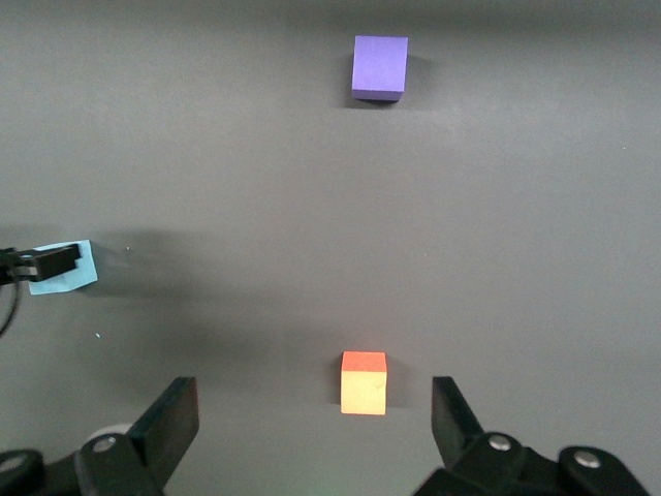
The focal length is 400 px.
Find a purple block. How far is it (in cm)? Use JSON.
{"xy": [378, 67], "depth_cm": 46.2}
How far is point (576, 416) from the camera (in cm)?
57.4
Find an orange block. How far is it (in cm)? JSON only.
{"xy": [365, 382], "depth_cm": 52.8}
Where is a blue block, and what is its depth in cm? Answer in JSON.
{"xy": [85, 271], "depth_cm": 57.5}
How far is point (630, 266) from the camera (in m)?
0.53
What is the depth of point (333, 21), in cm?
50.8
